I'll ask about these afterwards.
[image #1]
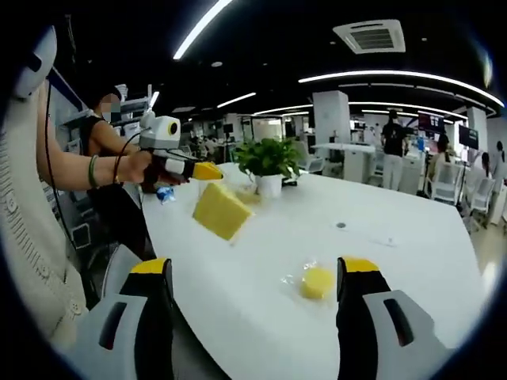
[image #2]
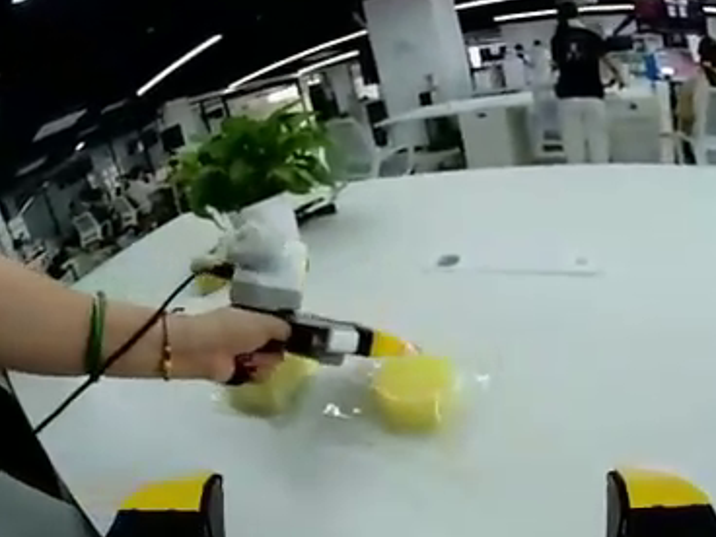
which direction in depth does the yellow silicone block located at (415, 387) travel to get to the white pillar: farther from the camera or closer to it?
Farther.
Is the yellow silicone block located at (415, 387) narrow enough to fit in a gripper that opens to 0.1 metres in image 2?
Yep.
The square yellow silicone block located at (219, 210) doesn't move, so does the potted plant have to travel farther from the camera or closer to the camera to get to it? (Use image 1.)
Closer.
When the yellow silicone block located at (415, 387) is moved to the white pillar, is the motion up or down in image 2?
Up.
